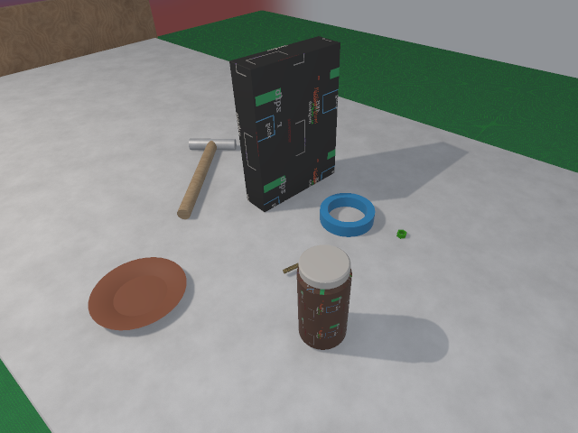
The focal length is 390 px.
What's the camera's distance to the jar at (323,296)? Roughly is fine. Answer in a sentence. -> The distance from the camera to the jar at (323,296) is 18 in.
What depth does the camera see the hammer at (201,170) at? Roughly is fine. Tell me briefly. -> The hammer at (201,170) sits 34 in from the camera.
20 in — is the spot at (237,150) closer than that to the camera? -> No
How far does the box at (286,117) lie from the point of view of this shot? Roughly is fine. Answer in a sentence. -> From the lens, the box at (286,117) is about 28 in away.
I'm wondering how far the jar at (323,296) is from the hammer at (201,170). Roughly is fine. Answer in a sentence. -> The actual distance between the hammer at (201,170) and the jar at (323,296) is close to 20 in.
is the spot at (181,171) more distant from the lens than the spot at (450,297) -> Yes
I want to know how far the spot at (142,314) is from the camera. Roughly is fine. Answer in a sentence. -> The spot at (142,314) lies at roughly 24 in from the camera.
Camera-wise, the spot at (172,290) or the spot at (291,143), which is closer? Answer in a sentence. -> In the depth comparison of the spot at (172,290) and the spot at (291,143), the closer one is the spot at (172,290).
